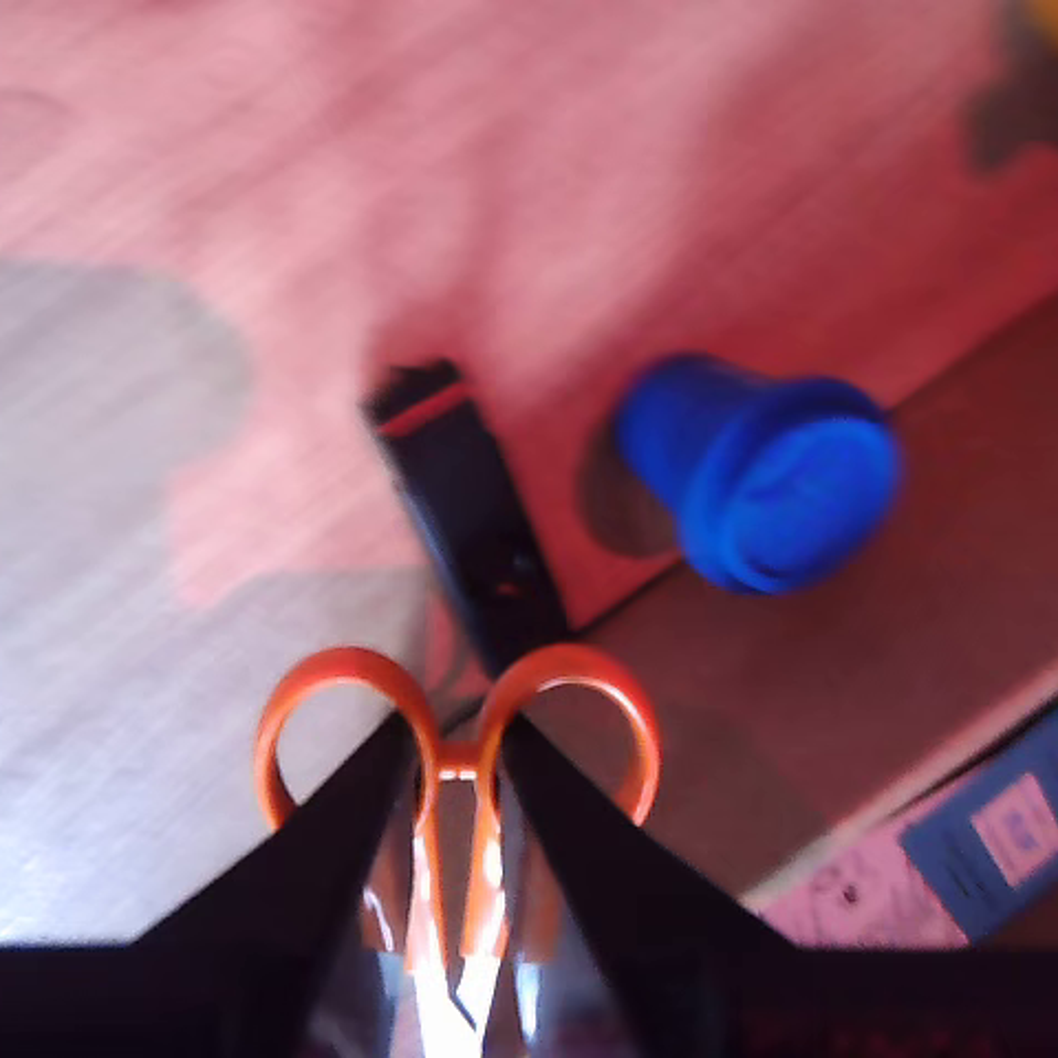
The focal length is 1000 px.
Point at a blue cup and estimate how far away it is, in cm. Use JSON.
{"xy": [774, 474], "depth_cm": 15.5}
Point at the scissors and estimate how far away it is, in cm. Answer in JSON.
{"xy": [452, 1026], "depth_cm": 15.7}
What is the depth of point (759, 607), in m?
0.188
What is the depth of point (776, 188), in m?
0.180
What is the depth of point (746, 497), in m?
0.156
